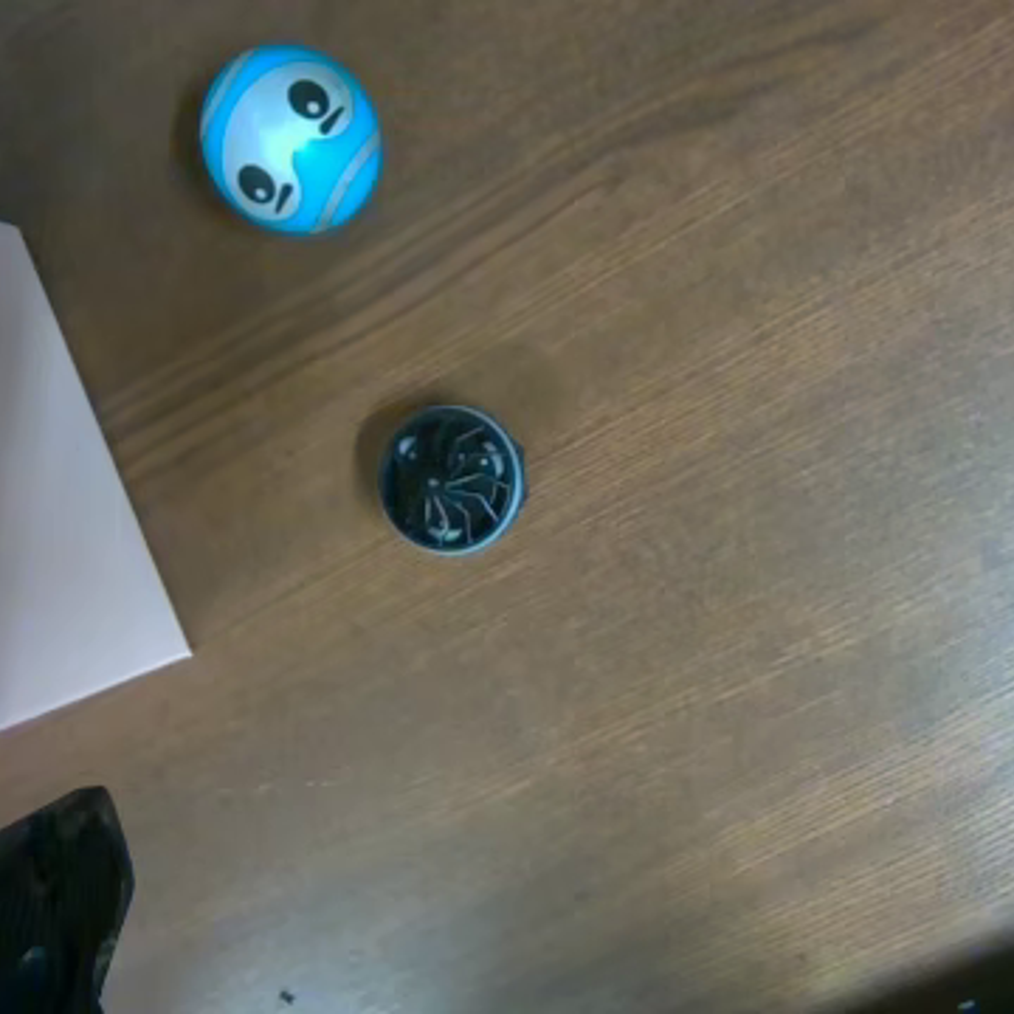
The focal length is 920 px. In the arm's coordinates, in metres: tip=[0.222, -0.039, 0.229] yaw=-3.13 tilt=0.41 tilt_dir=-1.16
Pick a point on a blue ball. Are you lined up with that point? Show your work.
Blue ball: at (288, 130)
Spot straight below the gripper: (680, 563)
Offset right in the image: about -0.121 m
Offset up in the image: about 0.142 m
Image right, in the arm's axes = (cos(yaw), sin(yaw)) = (cos(-3.13), sin(-3.13)) = (-1.000, -0.012)
Image up, in the arm's axes = (-sin(yaw), cos(yaw)) = (0.012, -1.000)
Move = offset right * image right + offset up * image up = -0.121 * (-1.000, -0.012) + 0.142 * (0.012, -1.000) = (0.123, -0.141) m
Target = tip + move = (0.222, -0.039) + (0.123, -0.141) = (0.345, -0.180) m
Distance to move = sqrt(0.123^2 + (-0.141)^2) = 0.187 m
Lined up (within 0.02 m)? 0.187 >= 0.02, so no
